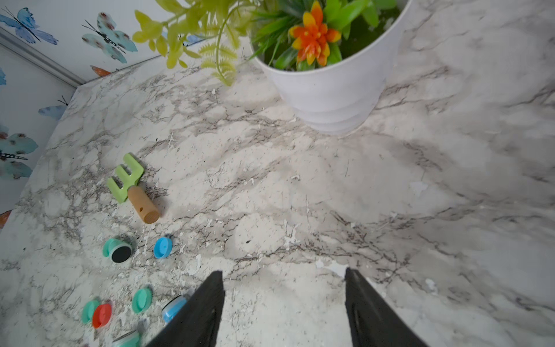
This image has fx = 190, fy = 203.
Would it be wrong to say the blue cap at 162,247 is in the left half of the picture?
Answer: no
Looking from the bottom of the picture upward, is the red cap at 103,312 seen later than the wooden handle?
Answer: no
